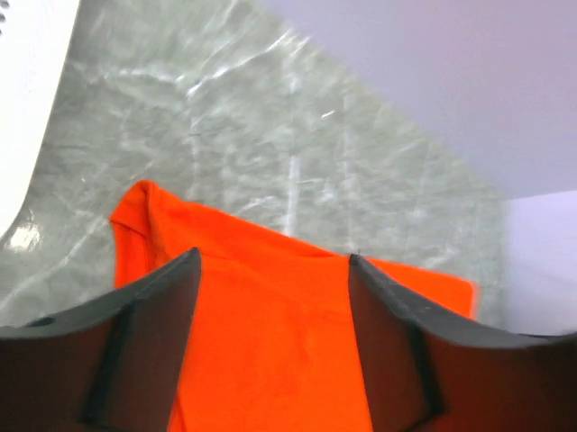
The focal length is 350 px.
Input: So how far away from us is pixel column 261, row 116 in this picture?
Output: 40.5 centimeters.
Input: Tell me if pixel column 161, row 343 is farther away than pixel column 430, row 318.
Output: Yes.
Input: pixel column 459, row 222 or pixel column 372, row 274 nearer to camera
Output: Pixel column 372, row 274.
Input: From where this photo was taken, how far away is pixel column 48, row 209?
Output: 26.7 centimeters.
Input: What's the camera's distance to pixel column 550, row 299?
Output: 73.9 centimeters.
